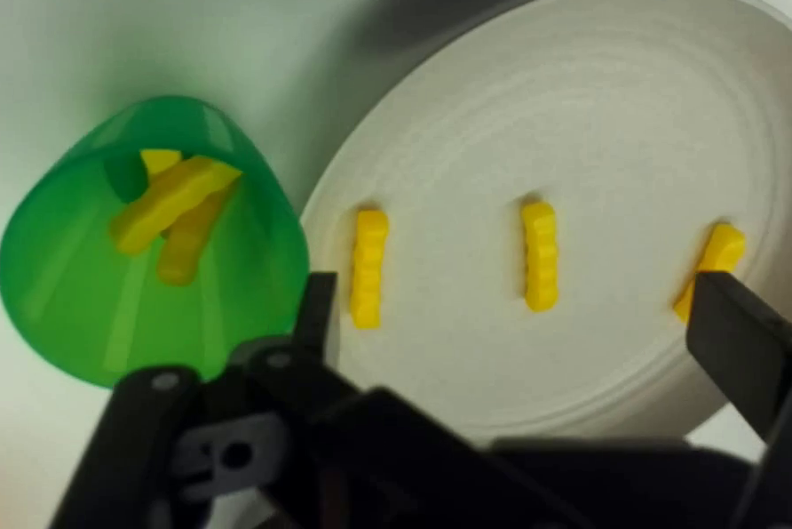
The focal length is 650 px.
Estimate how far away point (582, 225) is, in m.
0.288
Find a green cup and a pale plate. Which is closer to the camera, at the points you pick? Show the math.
Green cup: pixel (117, 316), depth ≈ 20.2 cm
Pale plate: pixel (613, 84), depth ≈ 25.8 cm
Comparison: 20.2 < 25.8
Closer to the camera: green cup
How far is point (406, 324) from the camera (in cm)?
29.1
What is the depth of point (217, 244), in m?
0.226
